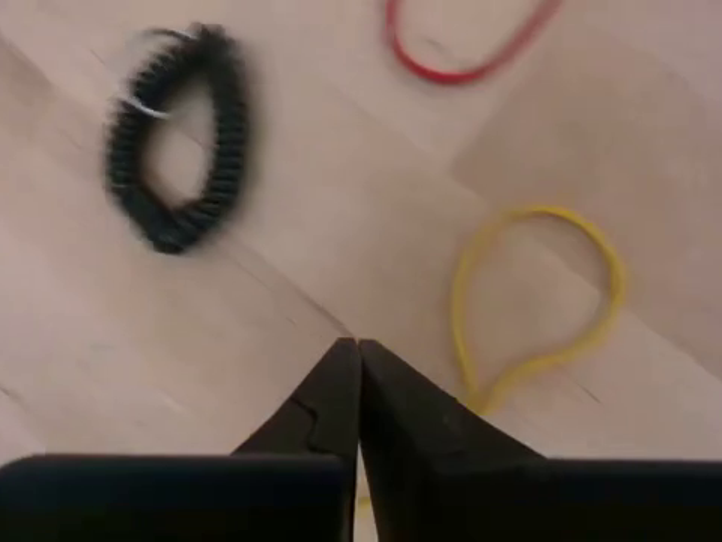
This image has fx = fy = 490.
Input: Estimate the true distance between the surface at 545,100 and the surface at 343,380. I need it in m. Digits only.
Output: 0.083
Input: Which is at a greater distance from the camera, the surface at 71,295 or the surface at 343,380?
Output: surface at 71,295
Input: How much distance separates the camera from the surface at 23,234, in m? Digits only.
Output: 0.139
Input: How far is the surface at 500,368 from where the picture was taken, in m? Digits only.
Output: 0.125
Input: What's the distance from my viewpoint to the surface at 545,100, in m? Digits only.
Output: 0.119
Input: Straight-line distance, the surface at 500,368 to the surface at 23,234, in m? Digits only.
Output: 0.143
